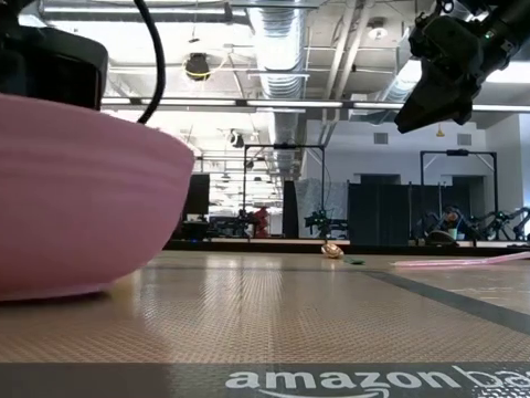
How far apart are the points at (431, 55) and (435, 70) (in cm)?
8.3
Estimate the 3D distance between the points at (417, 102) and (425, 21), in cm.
9.4
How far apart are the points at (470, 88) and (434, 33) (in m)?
0.114
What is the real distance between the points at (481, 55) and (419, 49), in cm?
8.8
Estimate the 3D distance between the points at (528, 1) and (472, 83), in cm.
9.7
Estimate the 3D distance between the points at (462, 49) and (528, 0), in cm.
12.6
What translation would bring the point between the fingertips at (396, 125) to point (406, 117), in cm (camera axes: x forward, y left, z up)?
-2.2, -0.5, 0.5
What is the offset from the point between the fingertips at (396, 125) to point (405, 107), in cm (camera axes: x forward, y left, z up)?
-2.2, -0.4, 1.7
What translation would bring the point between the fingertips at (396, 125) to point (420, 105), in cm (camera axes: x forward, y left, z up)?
-3.2, -1.8, 1.7
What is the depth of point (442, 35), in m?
0.365
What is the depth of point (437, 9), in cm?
42.2
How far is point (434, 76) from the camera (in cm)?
42.1
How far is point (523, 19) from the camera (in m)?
0.399
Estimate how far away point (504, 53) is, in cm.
41.0
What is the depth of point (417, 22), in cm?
44.1
